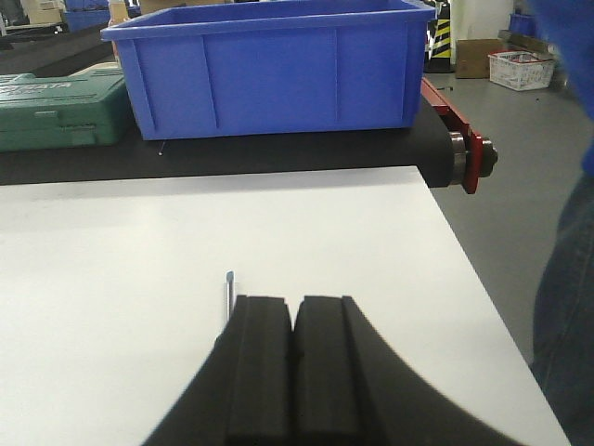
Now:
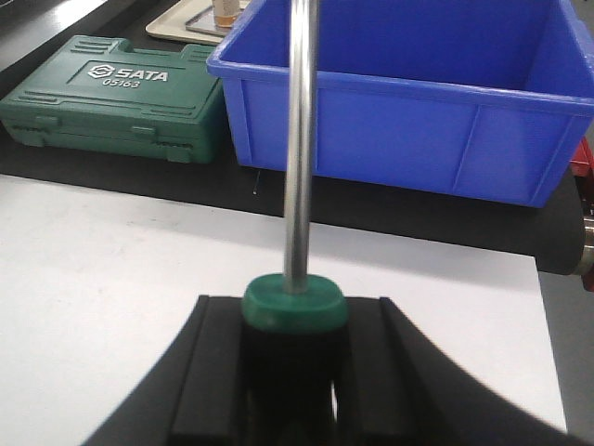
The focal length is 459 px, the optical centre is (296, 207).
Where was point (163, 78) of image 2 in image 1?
[67, 85]
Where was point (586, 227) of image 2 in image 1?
[452, 138]
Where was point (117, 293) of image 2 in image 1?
[18, 241]
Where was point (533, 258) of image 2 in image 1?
[415, 167]
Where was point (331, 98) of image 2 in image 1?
[215, 47]
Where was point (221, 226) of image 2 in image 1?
[129, 189]
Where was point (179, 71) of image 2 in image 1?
[82, 81]
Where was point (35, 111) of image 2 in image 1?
out of view
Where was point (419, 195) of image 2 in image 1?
[312, 137]
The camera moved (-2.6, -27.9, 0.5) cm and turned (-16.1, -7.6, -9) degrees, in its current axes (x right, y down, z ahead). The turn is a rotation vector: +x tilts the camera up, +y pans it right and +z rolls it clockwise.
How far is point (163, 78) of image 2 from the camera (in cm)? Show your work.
In image 1: (67, 85)
Lens distortion: small
Corrected for the turn = (67, 85) rotated by (16.1, 7.6, 9) degrees = (148, -91)
Disparity in y = -91 - 78 = -169 px
Pixels from centre = -91 - 207 = -298 px
Depth = (focal length · move down - pixels from centre · move ahead) / disparity = (459 · (-27.9) - (-298) · 0.5) / (-169) = (-12806.1 - (-149)) / (-169) = -12657.1 / (-169) = 74.9 cm
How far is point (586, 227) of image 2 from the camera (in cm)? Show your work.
In image 1: (452, 138)
Lens distortion: small
Corrected for the turn = (452, 138) rotated by (16.1, 7.6, 9) degrees = (562, 23)
Disparity in y = 23 - 227 = -204 px
Pixels from centre = 23 - 207 = -184 px
Depth = (focal length · move down - pixels from centre · move ahead) / disparity = (459 · (-27.9) - (-184) · 0.5) / (-204) = (-12806.1 - (-92)) / (-204) = -12714.1 / (-204) = 62.3 cm
